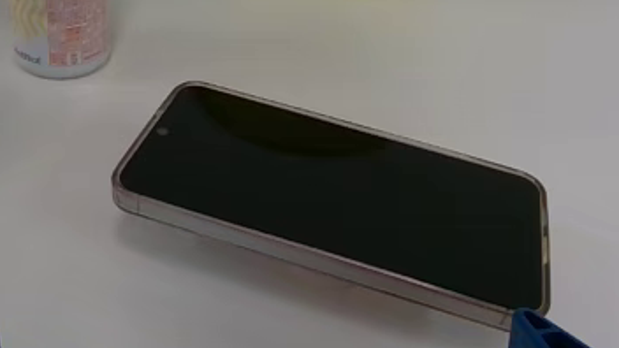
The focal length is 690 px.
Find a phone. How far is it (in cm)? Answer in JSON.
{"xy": [433, 227], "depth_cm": 25.6}
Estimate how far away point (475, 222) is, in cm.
26.0
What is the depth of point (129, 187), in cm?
25.3
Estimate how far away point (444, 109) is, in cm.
39.0
